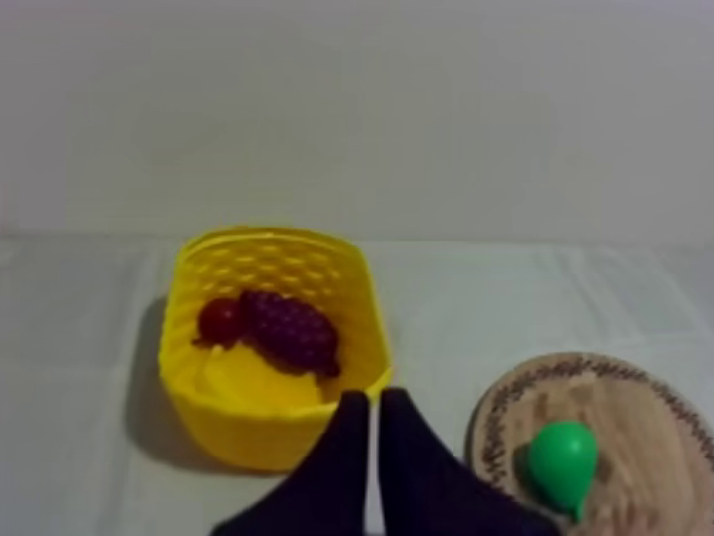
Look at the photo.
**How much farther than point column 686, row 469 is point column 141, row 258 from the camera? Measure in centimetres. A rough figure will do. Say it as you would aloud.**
Twenty-one centimetres.

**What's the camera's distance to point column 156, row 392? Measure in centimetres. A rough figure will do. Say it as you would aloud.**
Fifty-three centimetres.

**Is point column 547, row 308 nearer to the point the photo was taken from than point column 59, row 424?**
Nope.

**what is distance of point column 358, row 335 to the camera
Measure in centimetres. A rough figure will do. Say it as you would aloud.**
Fifty-five centimetres.

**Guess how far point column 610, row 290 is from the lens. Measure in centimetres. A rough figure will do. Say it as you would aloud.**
Seventy-five centimetres.

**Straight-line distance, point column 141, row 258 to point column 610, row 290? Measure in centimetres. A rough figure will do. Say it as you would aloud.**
Sixty-six centimetres.

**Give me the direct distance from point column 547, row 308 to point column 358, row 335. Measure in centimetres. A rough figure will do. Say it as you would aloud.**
Thirty-one centimetres.

